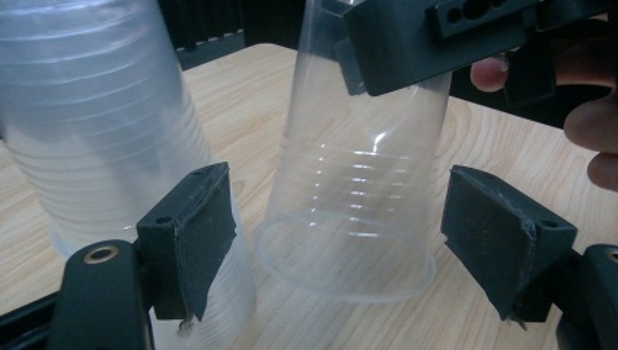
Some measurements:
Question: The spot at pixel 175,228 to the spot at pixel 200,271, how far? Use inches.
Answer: 0.6

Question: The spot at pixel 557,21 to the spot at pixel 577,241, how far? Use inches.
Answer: 8.8

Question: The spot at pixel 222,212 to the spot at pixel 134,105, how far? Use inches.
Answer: 1.5

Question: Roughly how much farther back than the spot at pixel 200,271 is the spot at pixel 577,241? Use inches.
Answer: 5.8

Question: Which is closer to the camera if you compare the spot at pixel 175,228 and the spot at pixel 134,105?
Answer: spot at pixel 175,228

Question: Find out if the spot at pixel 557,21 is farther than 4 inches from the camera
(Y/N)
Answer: N

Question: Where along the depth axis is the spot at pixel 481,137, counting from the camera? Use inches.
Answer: 12.9

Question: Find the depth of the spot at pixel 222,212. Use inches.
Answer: 3.6

